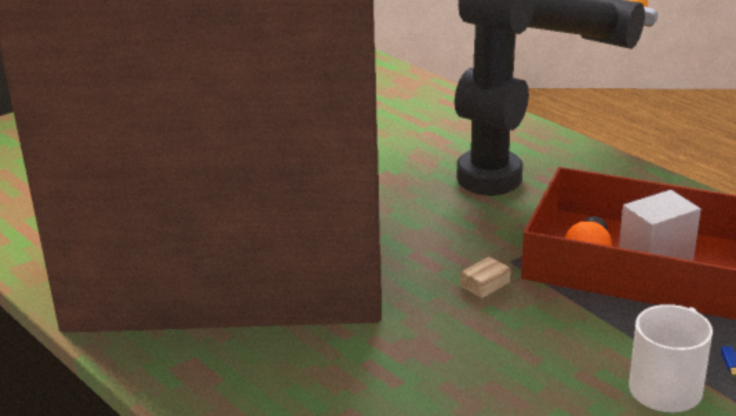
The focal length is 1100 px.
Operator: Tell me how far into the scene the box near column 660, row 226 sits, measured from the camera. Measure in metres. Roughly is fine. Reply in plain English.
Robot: 1.4 metres.
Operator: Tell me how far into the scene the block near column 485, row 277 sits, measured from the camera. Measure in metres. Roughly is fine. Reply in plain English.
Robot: 1.5 metres.
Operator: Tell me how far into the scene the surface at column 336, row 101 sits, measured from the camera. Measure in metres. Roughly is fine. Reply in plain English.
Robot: 1.3 metres.
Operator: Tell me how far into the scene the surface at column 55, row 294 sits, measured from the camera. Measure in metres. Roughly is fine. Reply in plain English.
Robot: 1.4 metres.
